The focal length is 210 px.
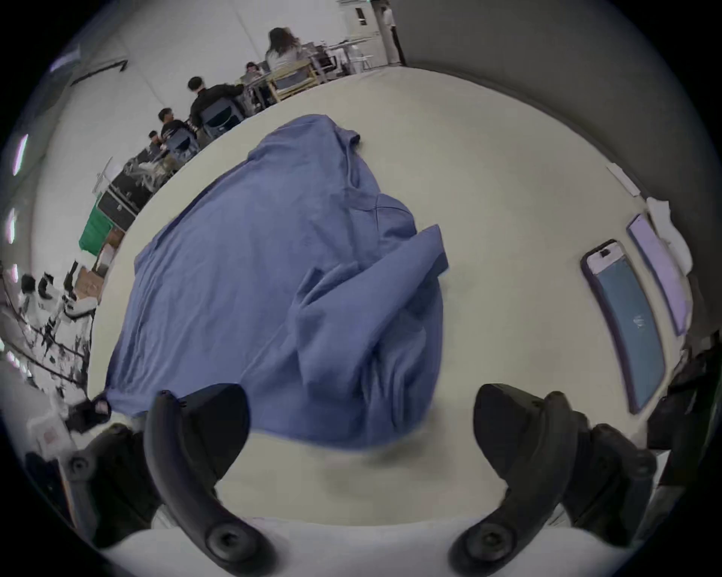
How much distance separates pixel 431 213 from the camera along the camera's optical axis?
192 mm

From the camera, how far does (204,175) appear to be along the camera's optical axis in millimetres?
518

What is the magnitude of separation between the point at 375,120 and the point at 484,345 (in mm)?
420

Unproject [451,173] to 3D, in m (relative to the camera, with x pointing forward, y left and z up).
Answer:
(0.211, -0.105, 0.134)

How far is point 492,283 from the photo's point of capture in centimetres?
14.9

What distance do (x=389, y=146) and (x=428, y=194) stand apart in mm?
130

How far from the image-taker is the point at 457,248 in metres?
0.169

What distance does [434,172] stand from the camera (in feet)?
0.716

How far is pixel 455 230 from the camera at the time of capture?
0.176 metres

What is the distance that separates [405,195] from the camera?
8.33 inches

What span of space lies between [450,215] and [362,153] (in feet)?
0.585

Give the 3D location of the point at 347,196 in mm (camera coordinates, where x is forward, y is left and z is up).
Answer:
(226, 15, 104)

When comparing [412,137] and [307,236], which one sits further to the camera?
[412,137]

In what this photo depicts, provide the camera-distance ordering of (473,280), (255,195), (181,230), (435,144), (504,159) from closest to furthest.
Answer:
(473,280) < (504,159) < (435,144) < (255,195) < (181,230)

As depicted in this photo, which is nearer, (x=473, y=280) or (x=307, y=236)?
(x=473, y=280)

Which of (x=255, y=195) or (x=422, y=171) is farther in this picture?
(x=255, y=195)

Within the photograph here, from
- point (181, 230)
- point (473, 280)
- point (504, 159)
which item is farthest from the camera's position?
point (181, 230)

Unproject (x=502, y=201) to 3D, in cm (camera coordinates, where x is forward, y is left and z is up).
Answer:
(17.6, -14.5, 8.9)

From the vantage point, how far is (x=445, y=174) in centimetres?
21.2

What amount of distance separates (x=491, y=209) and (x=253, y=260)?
0.264 metres

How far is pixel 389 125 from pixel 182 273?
17.06 inches

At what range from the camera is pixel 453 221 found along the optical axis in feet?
0.595

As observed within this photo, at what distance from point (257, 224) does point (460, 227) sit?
0.803ft
